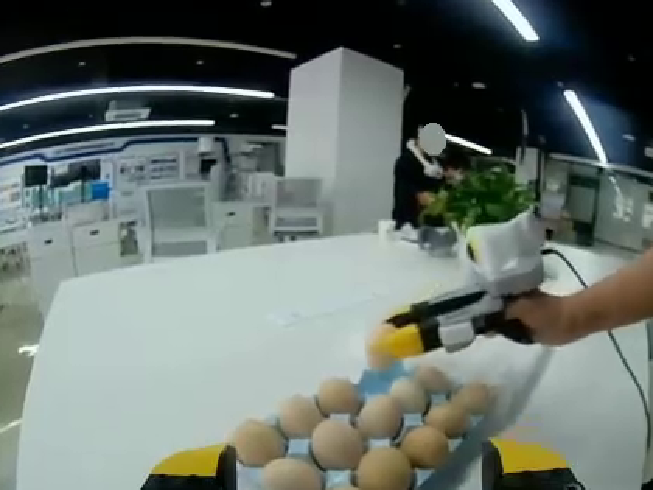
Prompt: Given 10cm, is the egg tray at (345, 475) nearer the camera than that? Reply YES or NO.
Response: NO

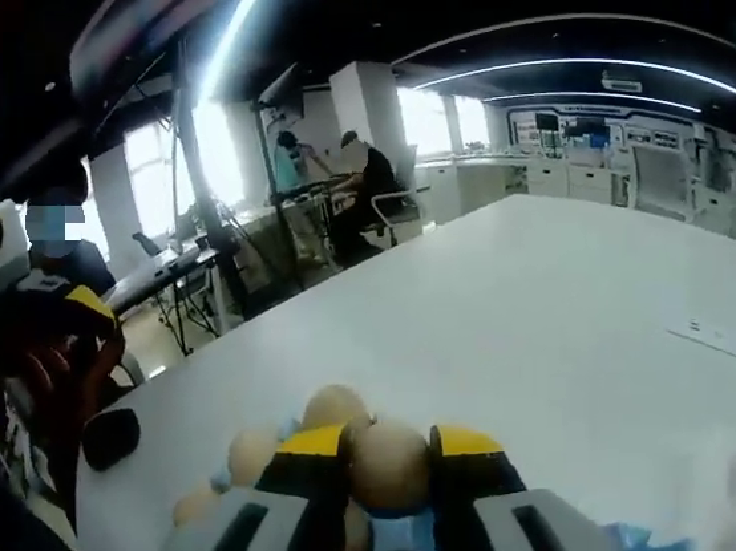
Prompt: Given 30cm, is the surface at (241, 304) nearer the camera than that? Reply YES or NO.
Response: NO

